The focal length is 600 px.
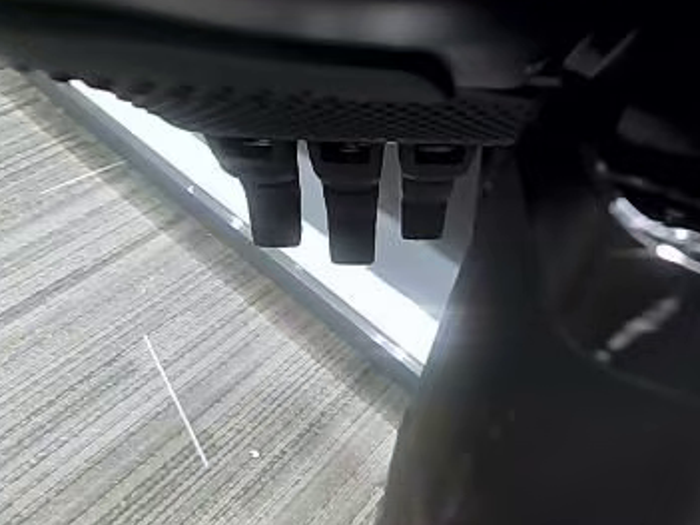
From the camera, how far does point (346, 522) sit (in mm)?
535

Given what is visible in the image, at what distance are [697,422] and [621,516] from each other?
1.2 centimetres

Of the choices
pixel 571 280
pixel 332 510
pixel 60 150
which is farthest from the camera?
pixel 60 150

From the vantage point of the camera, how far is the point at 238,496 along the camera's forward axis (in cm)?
54.6

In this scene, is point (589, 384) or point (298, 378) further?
point (298, 378)

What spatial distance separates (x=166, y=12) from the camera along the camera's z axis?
56 mm

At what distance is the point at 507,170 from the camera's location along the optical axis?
6.1cm

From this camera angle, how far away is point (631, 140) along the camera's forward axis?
0.054 m

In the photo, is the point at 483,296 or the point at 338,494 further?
the point at 338,494

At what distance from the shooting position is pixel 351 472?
560mm

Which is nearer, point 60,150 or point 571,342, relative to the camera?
point 571,342

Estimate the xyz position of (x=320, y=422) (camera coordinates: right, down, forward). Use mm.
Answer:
(-27, 152, 587)

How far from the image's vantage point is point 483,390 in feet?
0.194

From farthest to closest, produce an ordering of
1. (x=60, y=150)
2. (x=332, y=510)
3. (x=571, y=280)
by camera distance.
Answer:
(x=60, y=150)
(x=332, y=510)
(x=571, y=280)

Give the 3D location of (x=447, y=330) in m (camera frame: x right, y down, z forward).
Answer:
(0.011, 0.008, 0.067)

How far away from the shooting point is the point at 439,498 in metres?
0.065

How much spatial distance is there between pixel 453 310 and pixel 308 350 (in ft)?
1.871

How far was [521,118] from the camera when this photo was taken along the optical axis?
0.213 ft

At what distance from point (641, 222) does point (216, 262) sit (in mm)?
658

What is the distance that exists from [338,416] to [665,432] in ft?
1.827

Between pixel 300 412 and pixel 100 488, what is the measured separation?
177mm

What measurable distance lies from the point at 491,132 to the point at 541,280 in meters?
0.024

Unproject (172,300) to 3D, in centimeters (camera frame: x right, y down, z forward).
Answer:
(-18.2, 3.9, 65.5)
